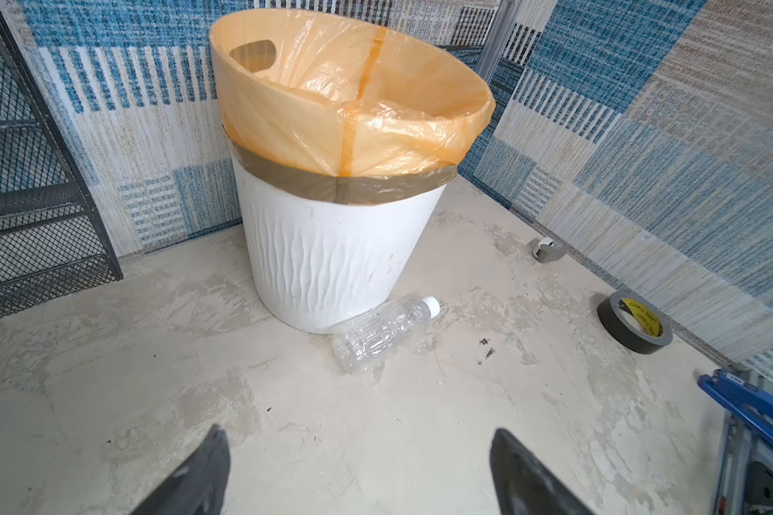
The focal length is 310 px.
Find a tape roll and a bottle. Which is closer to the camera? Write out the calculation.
Tape roll: pixel (647, 337), depth ≈ 51.3 cm
Bottle: pixel (369, 335), depth ≈ 37.7 cm
Compare the depths: 37.7 < 51.3
Answer: bottle
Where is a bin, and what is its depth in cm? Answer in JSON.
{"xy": [356, 113], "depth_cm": 19.9}
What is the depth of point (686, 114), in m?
0.513
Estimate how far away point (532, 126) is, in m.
0.704
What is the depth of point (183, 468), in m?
0.076
